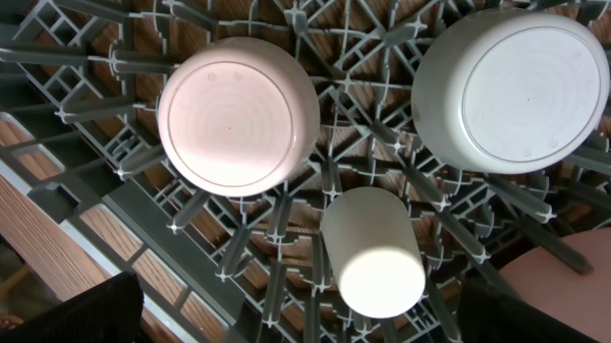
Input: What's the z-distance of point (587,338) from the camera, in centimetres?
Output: 6.2 centimetres
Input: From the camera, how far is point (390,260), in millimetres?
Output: 210 millimetres
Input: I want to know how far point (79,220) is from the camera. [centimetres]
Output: 23.9 centimetres
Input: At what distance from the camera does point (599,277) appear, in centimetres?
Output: 22.7 centimetres
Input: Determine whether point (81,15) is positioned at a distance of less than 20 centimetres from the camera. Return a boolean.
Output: False
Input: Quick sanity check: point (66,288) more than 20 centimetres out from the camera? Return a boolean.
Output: True
